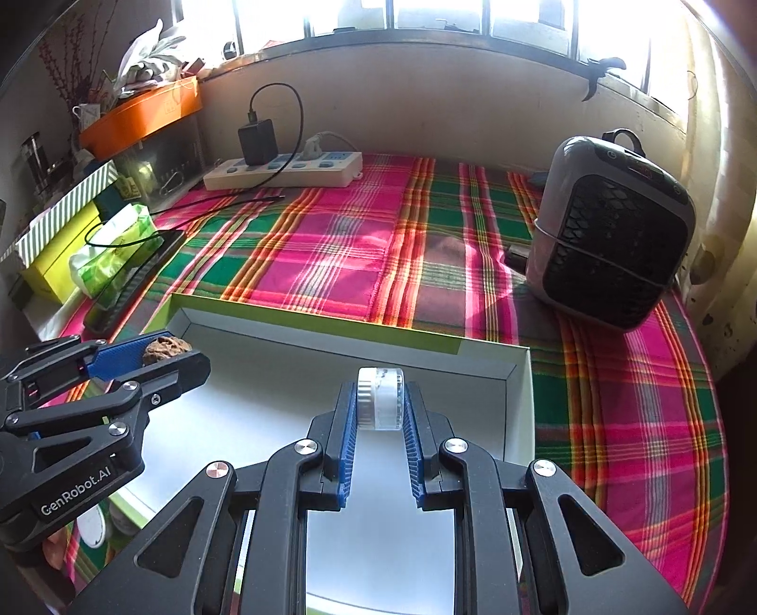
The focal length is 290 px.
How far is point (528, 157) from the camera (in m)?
0.358
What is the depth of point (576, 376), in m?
0.162
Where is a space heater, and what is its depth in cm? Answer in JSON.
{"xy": [611, 232], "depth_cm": 13.2}
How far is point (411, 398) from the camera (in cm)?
10.6
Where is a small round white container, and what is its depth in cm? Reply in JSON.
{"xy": [381, 399], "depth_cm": 10.5}
